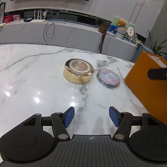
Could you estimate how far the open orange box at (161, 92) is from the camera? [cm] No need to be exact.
18 cm.
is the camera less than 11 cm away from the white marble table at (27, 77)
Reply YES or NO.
NO.
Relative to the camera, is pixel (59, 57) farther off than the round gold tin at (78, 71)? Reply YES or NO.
YES.
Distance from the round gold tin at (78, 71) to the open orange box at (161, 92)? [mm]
213 mm.
